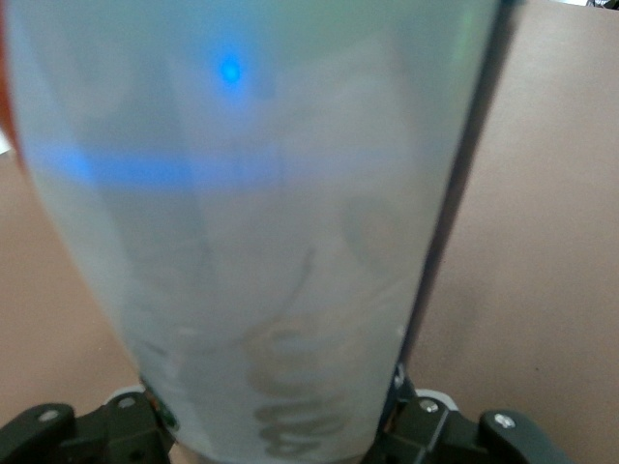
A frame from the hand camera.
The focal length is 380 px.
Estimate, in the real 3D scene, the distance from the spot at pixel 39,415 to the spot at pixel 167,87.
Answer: I get 8 cm.
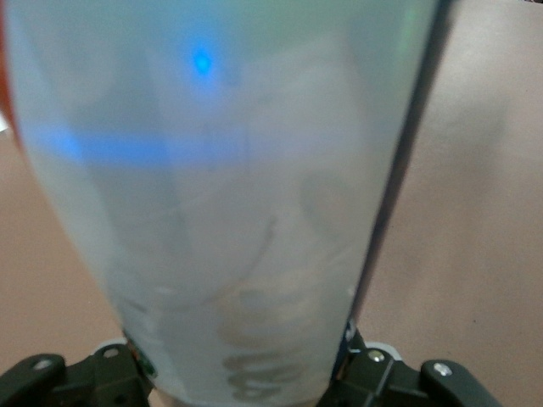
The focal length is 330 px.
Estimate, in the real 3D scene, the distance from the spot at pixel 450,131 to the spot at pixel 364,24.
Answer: I get 29 cm.
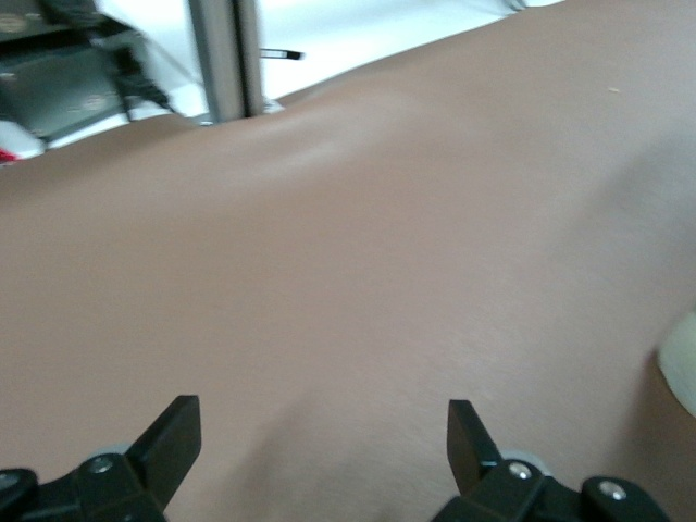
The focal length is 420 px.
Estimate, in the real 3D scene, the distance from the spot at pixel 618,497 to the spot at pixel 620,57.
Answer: I get 56 cm.
